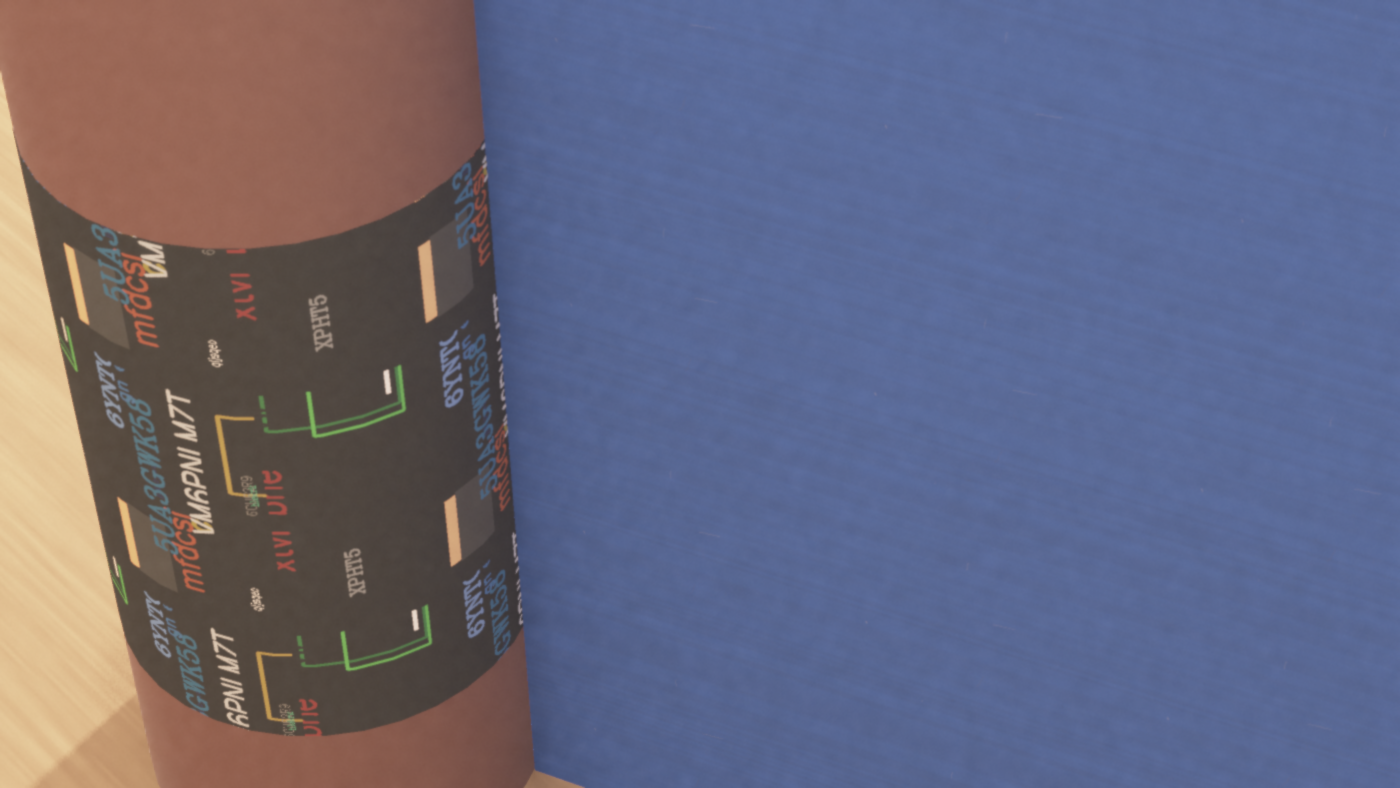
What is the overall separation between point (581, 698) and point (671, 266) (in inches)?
4.39

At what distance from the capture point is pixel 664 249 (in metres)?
0.445

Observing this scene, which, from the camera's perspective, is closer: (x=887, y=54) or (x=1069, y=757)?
(x=887, y=54)

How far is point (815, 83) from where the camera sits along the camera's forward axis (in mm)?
411

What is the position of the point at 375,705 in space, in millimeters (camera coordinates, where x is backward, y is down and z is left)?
(-501, 53, 55)

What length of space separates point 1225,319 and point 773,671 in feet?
0.409

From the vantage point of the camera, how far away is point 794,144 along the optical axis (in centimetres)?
42.0

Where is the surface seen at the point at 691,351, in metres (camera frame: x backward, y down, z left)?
(-0.457, -0.007, 0.001)

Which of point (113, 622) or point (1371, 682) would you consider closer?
point (1371, 682)

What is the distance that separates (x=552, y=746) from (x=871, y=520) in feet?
0.343

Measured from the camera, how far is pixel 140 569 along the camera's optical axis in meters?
0.491

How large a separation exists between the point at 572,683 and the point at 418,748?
0.031m

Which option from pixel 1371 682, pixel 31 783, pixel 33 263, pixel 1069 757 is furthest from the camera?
pixel 33 263

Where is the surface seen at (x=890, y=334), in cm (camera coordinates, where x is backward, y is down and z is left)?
(-43.7, -0.9, -2.8)

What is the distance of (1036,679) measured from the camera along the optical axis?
0.473 meters

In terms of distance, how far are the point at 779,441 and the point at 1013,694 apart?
0.193 ft

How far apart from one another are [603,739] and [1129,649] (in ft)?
0.378

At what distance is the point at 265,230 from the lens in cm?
42.7

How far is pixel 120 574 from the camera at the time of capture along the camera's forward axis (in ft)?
1.641

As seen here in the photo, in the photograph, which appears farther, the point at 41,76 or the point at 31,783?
the point at 31,783

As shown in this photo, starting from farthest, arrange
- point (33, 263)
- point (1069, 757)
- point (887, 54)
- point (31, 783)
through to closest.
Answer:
point (33, 263), point (31, 783), point (1069, 757), point (887, 54)

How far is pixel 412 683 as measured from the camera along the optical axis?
1.646 feet

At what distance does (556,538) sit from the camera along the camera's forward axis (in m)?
0.502
